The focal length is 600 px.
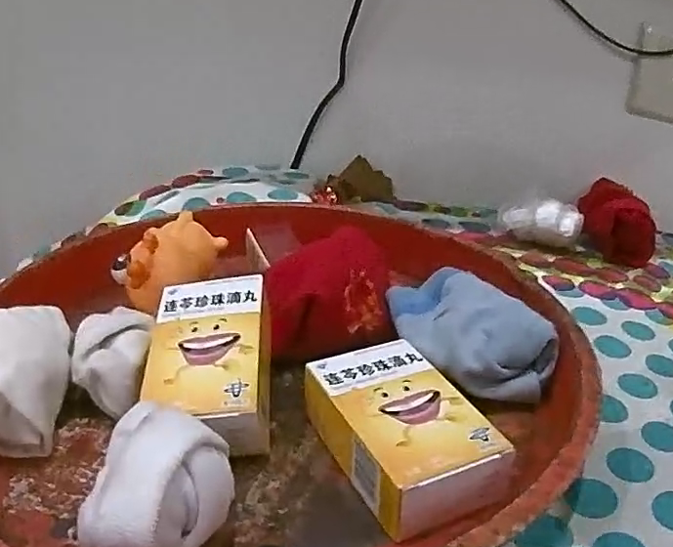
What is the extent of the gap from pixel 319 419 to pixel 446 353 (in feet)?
0.237

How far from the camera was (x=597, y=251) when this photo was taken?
477mm

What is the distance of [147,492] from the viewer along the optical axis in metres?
0.179

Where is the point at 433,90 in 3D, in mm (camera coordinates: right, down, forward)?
(83, -171, 531)

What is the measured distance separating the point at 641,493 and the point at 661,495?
0.035 ft

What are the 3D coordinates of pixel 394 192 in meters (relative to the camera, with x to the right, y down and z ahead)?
(0.054, -0.078, 0.577)

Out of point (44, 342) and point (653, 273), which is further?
point (653, 273)

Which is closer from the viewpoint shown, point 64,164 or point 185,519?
point 185,519

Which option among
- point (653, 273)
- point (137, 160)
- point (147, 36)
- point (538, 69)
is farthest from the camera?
point (137, 160)

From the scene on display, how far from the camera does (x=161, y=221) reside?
412mm

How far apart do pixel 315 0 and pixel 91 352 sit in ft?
1.252

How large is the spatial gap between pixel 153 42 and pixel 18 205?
0.261m

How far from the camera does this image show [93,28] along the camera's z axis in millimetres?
549

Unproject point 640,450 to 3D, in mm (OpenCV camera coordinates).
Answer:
(148, 83, 257)

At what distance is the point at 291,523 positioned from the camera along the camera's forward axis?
0.718 feet

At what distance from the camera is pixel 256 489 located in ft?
0.775

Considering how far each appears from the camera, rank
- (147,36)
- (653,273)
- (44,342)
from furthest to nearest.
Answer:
(147,36) → (653,273) → (44,342)

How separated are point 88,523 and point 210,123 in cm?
46.4

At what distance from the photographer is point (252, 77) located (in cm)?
55.1

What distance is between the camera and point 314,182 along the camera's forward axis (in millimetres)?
548

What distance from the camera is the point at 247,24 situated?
531 mm

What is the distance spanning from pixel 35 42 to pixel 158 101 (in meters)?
0.170

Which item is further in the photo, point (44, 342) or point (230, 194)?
point (230, 194)
